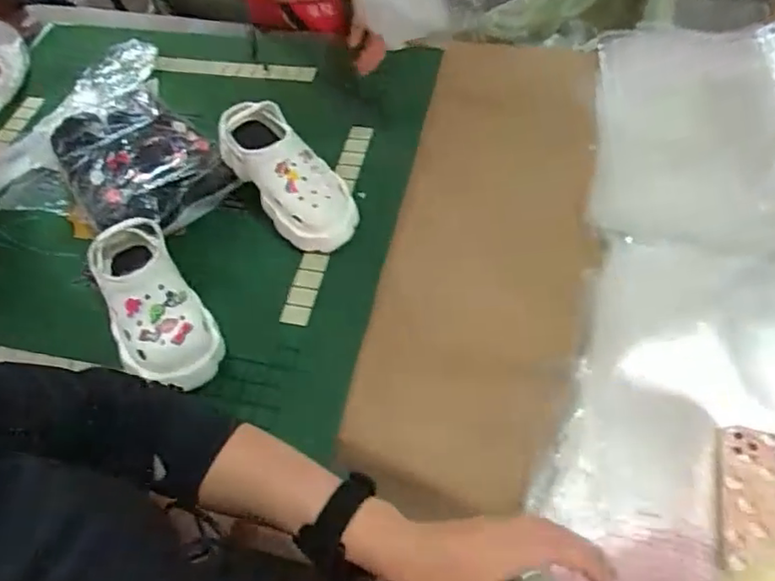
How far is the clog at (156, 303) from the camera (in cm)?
80.7
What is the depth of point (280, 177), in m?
0.871
